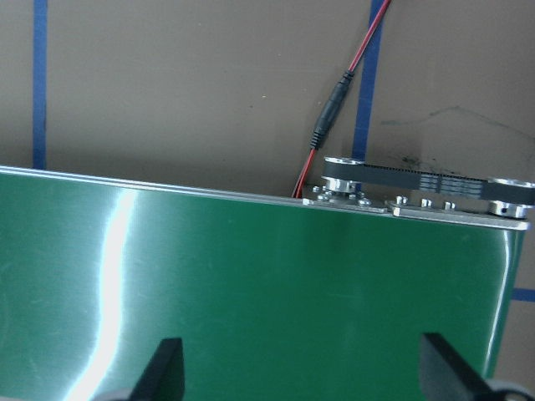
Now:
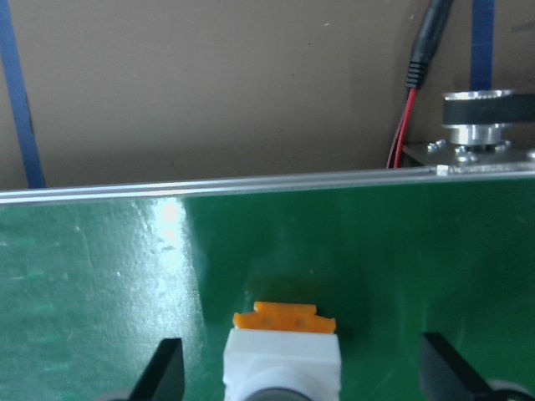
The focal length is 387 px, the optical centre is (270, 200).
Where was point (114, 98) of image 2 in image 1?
[111, 116]
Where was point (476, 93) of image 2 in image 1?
[341, 160]
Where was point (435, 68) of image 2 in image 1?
[330, 138]
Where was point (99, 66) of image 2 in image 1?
[105, 93]
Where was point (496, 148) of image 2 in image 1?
[350, 195]
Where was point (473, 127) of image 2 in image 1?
[338, 180]
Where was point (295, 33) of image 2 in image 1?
[244, 98]
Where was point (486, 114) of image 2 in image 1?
[346, 174]
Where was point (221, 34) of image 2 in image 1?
[194, 89]
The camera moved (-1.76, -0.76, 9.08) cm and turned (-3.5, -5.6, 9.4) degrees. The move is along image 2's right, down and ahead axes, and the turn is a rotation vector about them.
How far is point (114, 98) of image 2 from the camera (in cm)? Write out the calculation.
Match in image 1: (111, 116)
Lens distortion: small
With the camera's turn undone = (111, 116) rotated by (3.5, 5.6, -9.4) degrees = (139, 118)
Disparity in x = 139 - 114 = 25 px
Pixels from centre = 139 - 270 = -131 px
Depth = (focal length * move right - pixels from centre * move ahead) / disparity = (387 * (-1.76) - (-131) * 9.08) / 25 = (-681.12 - (-1189.48)) / 25 = 508.36 / 25 = 20.3 cm
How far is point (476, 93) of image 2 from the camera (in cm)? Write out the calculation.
Match in image 1: (341, 160)
Lens distortion: small
With the camera's turn undone = (341, 160) rotated by (3.5, 5.6, -9.4) degrees = (372, 120)
Disparity in x = 372 - 476 = -104 px
Pixels from centre = 372 - 270 = 102 px
Depth = (focal length * move right - pixels from centre * move ahead) / disparity = (387 * (-1.76) - 102 * 9.08) / (-104) = (-681.12 - 926.16) / (-104) = -1607.28 / (-104) = 15.5 cm
